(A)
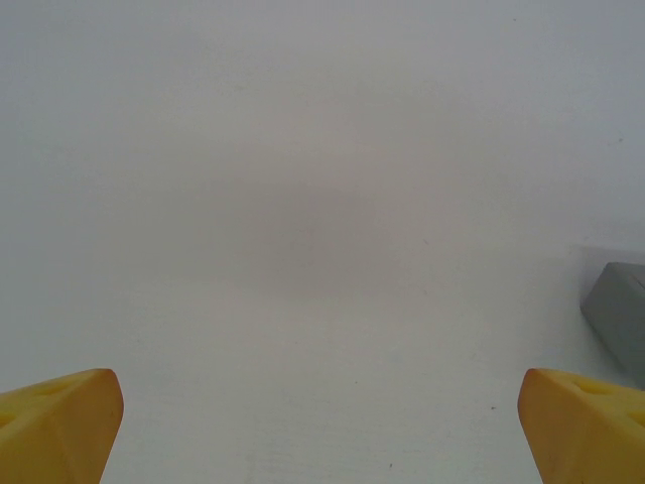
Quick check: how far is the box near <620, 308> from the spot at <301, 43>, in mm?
310 millimetres
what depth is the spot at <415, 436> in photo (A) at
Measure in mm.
242 millimetres
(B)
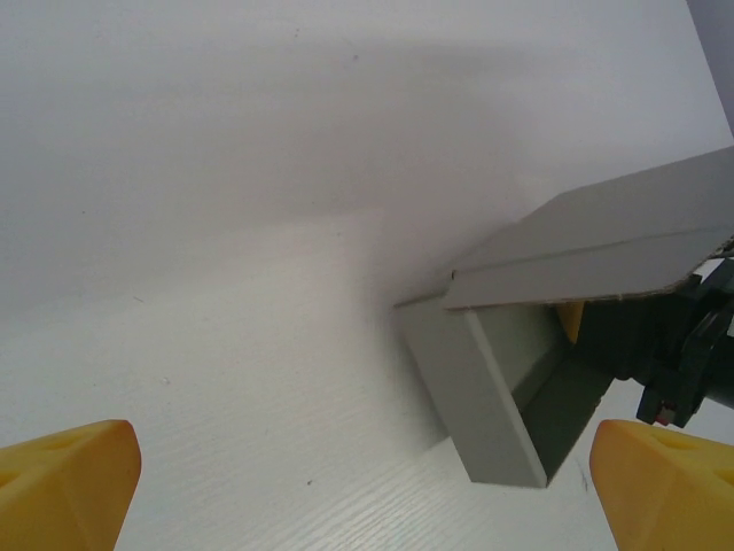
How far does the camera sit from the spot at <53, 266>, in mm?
180 millimetres
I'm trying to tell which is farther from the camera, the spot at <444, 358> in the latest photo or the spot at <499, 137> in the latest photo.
the spot at <499, 137> in the latest photo
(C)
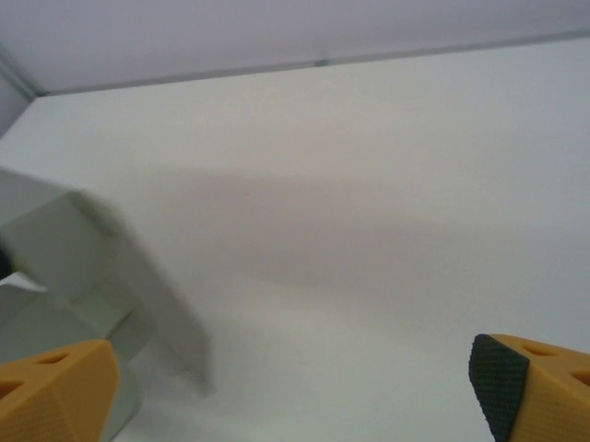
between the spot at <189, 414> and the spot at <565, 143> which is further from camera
the spot at <565, 143>
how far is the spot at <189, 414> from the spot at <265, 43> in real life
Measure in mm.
495 millimetres
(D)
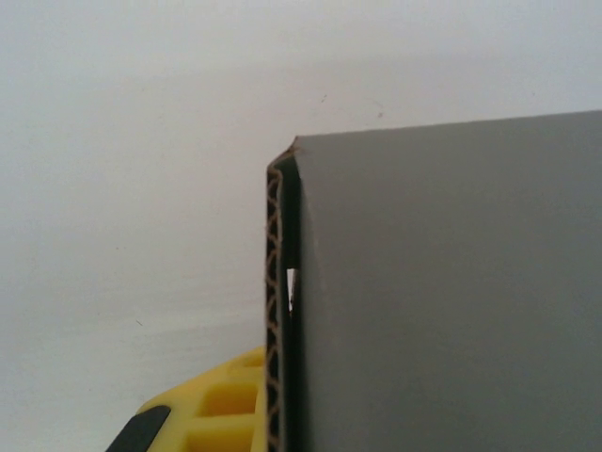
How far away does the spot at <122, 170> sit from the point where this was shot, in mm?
215 millimetres
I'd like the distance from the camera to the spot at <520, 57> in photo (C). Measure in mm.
432 millimetres
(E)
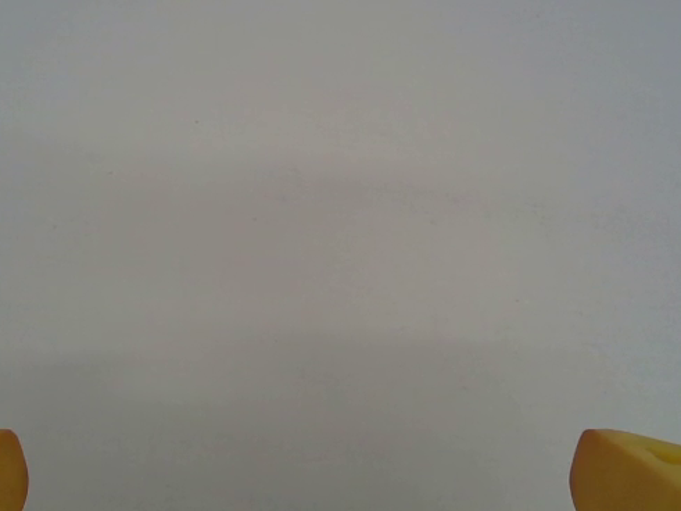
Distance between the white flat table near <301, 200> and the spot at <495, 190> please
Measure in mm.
78 millimetres
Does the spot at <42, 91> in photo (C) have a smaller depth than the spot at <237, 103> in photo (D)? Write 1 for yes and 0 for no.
0
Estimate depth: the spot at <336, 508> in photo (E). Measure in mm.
140 millimetres
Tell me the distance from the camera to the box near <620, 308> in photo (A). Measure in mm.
239 millimetres
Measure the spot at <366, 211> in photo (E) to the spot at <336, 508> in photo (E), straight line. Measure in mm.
104 millimetres
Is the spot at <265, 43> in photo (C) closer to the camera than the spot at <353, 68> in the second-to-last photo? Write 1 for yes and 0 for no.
0
